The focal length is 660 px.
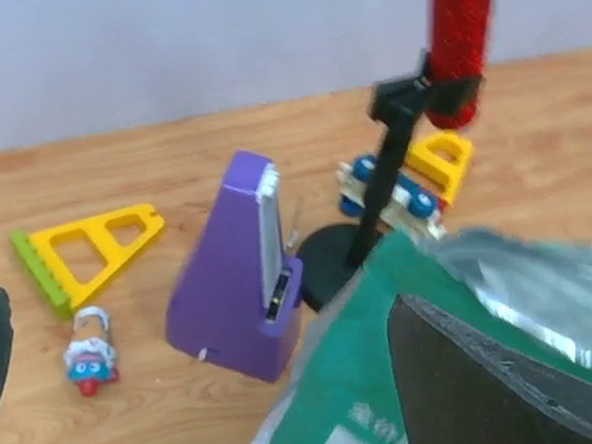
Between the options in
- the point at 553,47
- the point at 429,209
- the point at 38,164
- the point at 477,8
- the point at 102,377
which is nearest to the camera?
the point at 477,8

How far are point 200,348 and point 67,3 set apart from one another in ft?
1.109

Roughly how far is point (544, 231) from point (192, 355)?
0.381m

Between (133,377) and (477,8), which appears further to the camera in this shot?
(133,377)

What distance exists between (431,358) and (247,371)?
0.446 meters

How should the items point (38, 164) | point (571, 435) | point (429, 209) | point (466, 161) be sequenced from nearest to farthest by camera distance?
point (571, 435) → point (429, 209) → point (38, 164) → point (466, 161)

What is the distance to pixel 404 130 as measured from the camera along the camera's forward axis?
467 millimetres

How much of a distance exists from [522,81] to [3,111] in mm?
619

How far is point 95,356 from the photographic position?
0.516 metres

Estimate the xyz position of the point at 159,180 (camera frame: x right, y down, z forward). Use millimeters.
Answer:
(-146, -44, 684)

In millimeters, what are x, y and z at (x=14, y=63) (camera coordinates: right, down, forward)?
(-274, -155, 610)

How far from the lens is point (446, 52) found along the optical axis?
461mm

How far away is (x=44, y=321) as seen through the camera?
0.563 metres

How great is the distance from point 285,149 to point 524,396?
65.1 centimetres

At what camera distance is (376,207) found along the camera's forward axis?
55.0 centimetres

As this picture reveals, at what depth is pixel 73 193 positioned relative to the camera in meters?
0.658

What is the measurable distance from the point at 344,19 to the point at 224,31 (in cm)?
13.8

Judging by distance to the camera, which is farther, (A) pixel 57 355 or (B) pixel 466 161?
(B) pixel 466 161

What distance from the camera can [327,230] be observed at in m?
0.648

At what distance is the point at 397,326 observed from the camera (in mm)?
148

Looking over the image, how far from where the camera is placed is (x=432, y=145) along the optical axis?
0.745 metres

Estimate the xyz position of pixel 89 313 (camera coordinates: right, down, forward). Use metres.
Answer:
(-0.178, 0.079, 0.547)

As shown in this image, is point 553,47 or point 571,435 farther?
point 553,47
